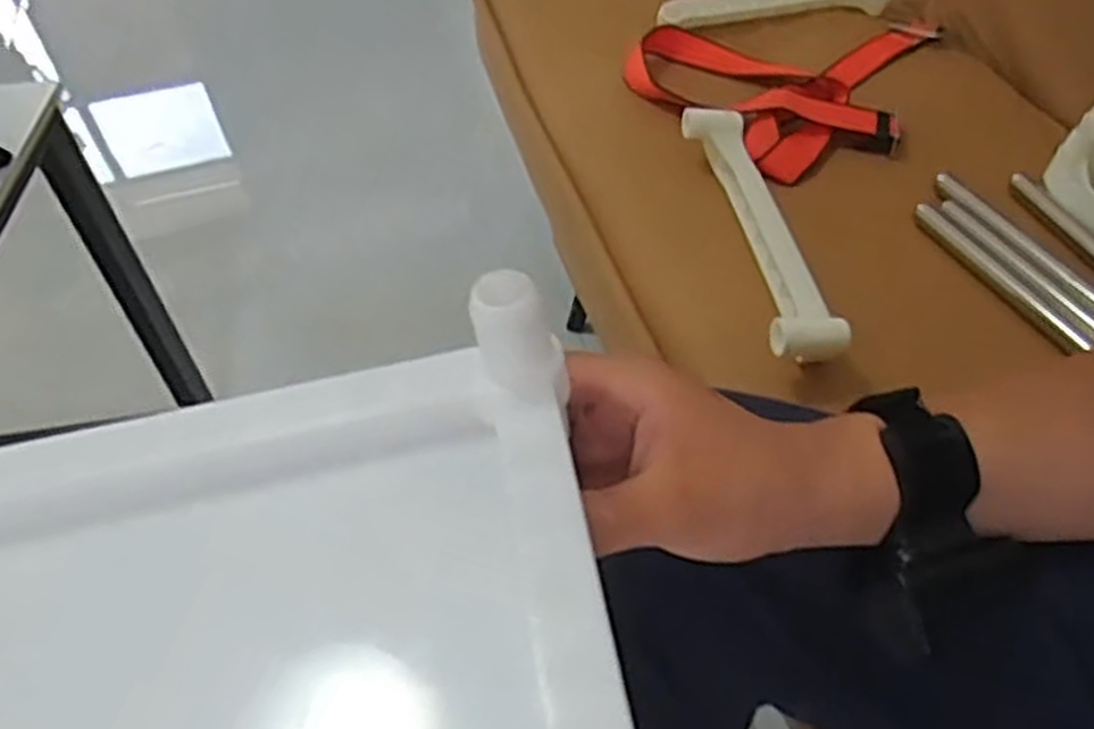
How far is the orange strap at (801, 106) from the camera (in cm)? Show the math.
Opposite edges: (643, 35), (940, 37)
True size: about 31.5 cm
Size in the image = sqrt((940 - 643)^2 + (37 - 35)^2) = 297 px
Focal length: about 910 px
Distance from the camera = focal length * true size / size in the image = 910 * 31.5 / 297 = 96.5 cm
